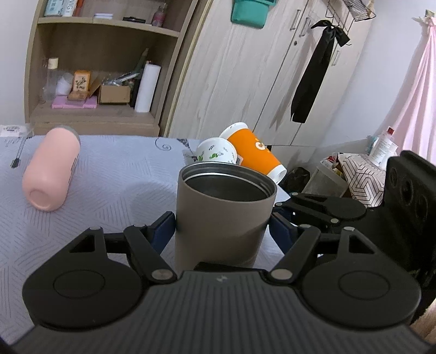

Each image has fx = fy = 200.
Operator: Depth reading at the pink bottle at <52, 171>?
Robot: ~15.8 centimeters
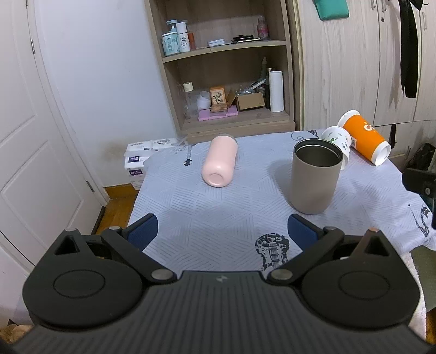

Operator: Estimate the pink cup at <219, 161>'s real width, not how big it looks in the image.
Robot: ~5.7 centimeters
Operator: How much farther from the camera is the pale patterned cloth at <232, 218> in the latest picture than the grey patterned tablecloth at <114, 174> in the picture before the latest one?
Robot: 5.5 centimeters
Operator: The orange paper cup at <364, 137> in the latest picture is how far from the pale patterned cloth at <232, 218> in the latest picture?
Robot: ~33.6 centimeters
